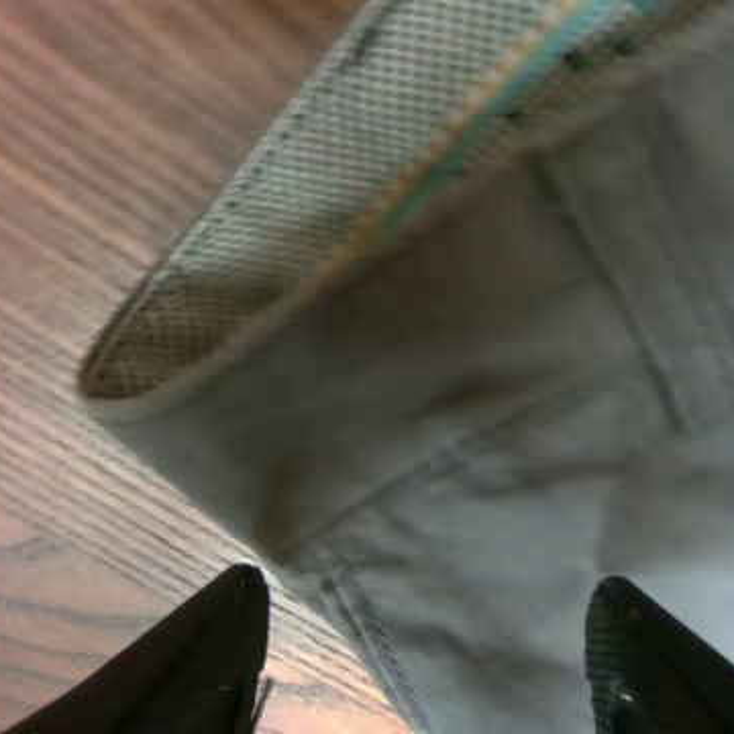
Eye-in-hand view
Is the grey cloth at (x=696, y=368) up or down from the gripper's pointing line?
The gripper should go up.

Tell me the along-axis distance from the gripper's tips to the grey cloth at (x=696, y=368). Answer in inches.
Around 0.8in forward.

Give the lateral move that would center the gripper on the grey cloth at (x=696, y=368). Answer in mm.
41mm to the right or so.

